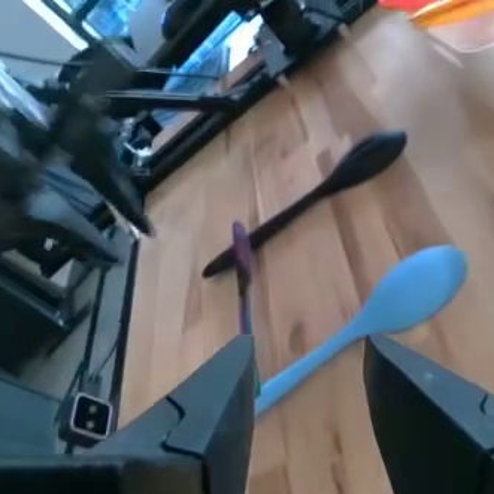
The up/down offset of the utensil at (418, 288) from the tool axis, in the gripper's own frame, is 9 centimeters down.
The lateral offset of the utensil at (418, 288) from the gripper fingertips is 10 centimeters to the right.
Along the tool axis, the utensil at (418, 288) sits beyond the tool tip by 24 centimeters.
